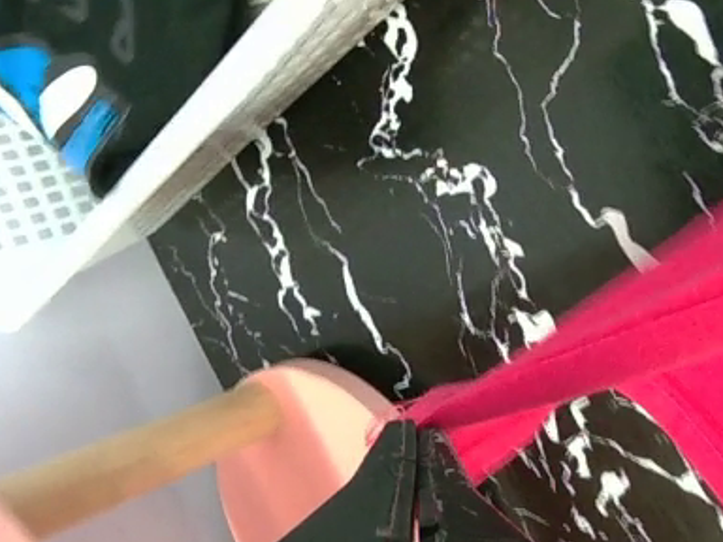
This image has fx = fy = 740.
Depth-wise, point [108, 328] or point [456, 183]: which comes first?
point [456, 183]
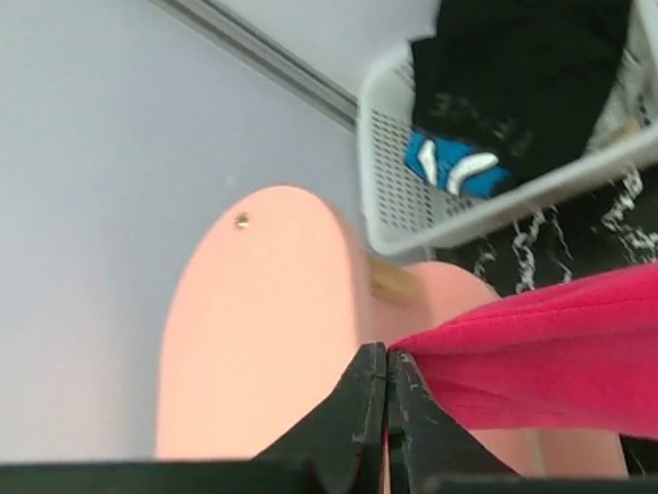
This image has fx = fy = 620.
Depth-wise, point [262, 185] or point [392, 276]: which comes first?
point [392, 276]
